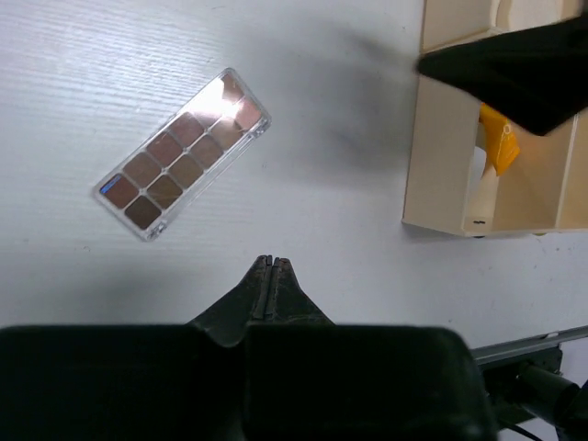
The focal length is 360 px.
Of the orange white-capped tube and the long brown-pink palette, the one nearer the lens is the long brown-pink palette.
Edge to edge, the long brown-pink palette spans 0.05 m.
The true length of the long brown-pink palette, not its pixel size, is 0.13 m.
